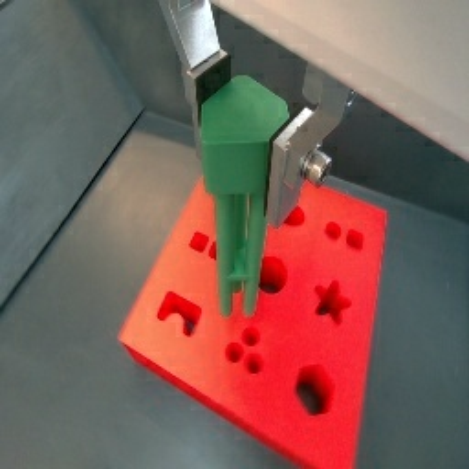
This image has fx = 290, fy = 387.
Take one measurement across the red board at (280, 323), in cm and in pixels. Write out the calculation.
Real span ≈ 23.7 cm
Opposite edges: (137, 304), (371, 335)
Span in pixels = sqrt((371 - 137)^2 + (335 - 304)^2) = 236 px
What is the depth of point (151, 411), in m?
0.298
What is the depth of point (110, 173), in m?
0.452
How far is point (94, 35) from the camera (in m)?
0.473
